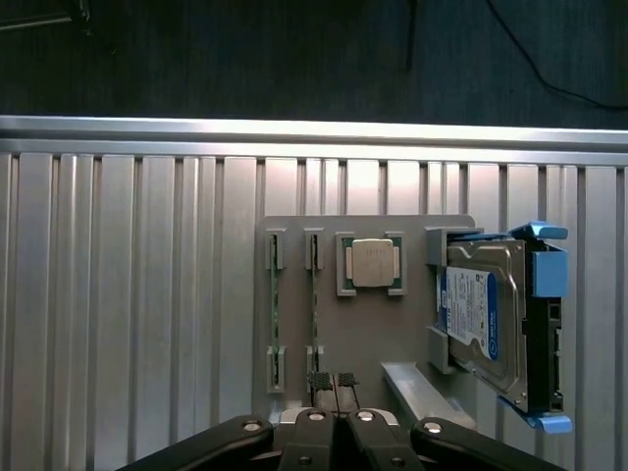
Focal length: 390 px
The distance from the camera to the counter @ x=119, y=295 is 37 centimeters.
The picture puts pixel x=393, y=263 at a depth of 36 centimeters.
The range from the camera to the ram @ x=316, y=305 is 36 centimeters.
